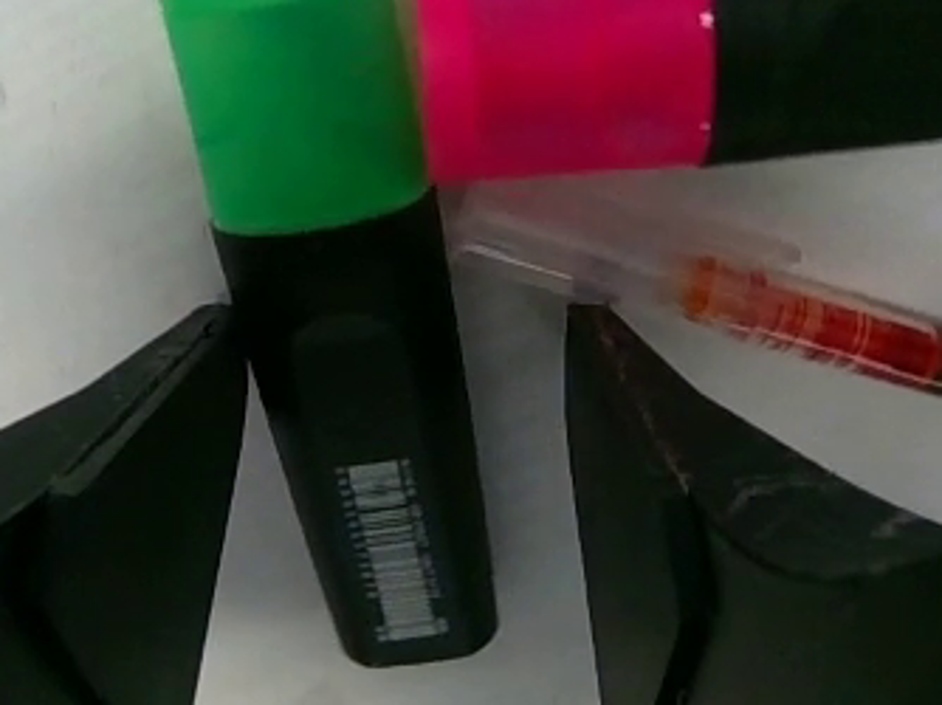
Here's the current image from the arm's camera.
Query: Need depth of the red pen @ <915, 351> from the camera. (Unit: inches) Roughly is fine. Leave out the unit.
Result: 6
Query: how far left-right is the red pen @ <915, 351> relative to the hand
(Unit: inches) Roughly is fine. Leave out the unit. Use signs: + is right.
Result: 3
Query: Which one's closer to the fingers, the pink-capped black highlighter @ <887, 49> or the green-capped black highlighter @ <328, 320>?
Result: green-capped black highlighter
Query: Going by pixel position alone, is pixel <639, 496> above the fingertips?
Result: no
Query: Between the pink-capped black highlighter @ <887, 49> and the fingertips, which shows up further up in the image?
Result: the pink-capped black highlighter @ <887, 49>
